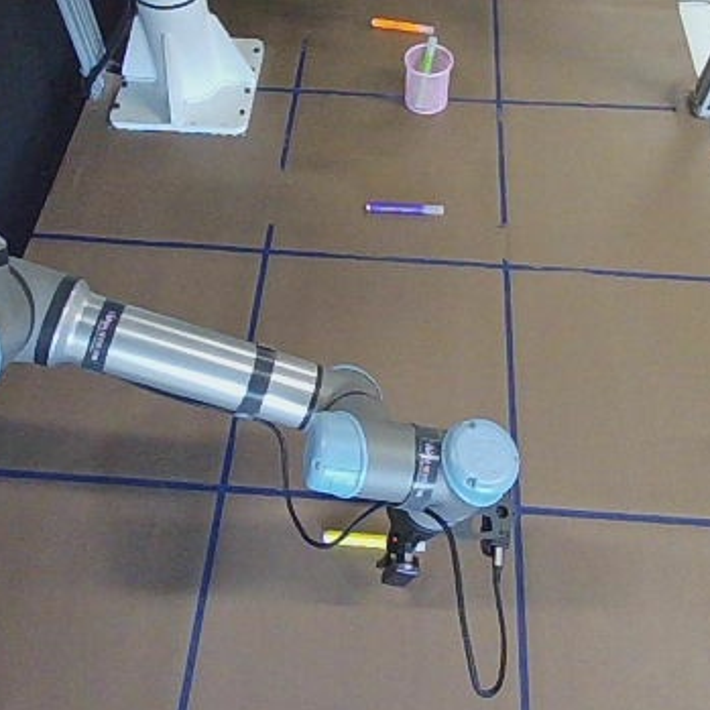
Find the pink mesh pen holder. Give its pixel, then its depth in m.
(426, 80), 1.411 m
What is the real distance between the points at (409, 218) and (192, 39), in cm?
50.6
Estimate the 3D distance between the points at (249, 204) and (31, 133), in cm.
49.8
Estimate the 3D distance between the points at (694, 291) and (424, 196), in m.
0.472
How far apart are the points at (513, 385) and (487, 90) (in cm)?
64.7
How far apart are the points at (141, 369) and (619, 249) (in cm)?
83.3
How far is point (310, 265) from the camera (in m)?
1.233
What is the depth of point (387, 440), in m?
0.688
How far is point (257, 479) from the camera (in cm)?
103.2
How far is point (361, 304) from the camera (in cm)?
119.3
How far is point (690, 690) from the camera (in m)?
0.883
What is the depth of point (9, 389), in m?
1.108
